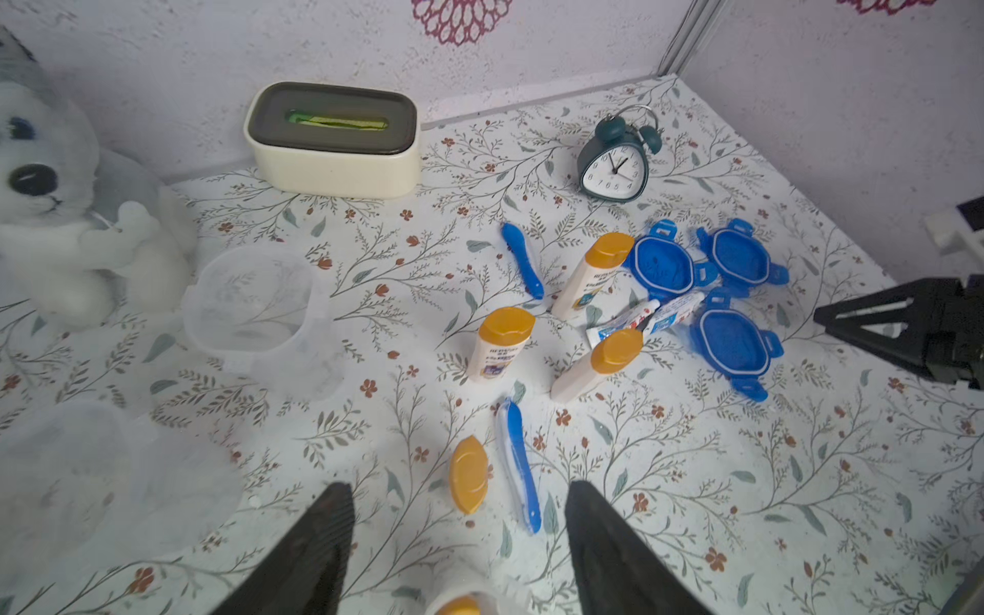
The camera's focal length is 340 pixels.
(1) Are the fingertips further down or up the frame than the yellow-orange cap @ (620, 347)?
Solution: Down.
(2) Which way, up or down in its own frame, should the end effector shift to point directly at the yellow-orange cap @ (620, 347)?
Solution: down
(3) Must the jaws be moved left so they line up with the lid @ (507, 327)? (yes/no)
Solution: No.
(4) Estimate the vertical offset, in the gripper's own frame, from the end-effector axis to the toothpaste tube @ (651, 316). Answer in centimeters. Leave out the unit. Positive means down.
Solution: 10.6
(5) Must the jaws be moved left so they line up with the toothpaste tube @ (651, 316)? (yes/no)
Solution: No.
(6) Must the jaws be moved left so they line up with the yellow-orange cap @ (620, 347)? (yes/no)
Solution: No.
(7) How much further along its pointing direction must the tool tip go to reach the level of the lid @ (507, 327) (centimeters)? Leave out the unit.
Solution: 16.4
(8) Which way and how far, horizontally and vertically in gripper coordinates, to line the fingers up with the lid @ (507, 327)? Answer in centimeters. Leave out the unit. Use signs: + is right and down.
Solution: [3.0, 4.5]
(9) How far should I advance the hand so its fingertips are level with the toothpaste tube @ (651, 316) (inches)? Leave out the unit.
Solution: 11.5
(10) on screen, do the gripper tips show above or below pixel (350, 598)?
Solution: Above.
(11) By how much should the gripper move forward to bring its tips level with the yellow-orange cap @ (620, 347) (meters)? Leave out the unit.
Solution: 0.156
